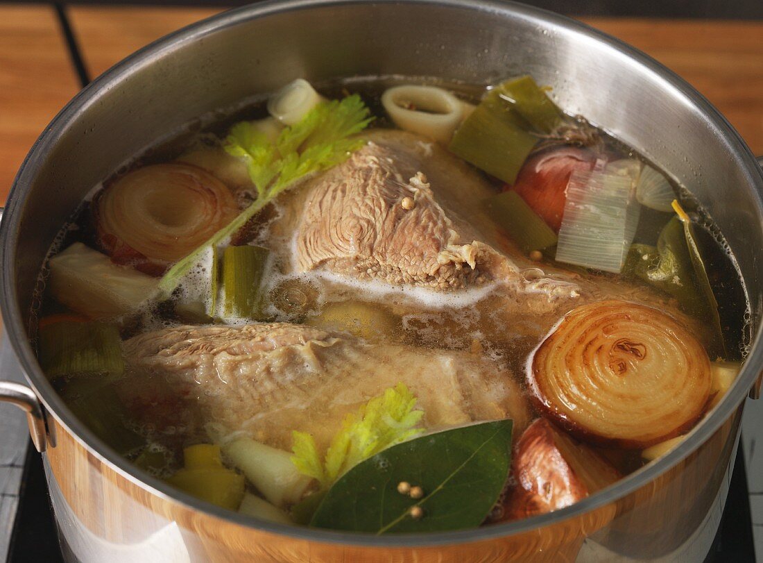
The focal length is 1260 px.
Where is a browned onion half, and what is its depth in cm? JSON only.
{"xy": [620, 375], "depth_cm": 47.9}
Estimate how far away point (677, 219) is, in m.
0.556
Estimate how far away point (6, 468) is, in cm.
52.7
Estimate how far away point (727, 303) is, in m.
0.528
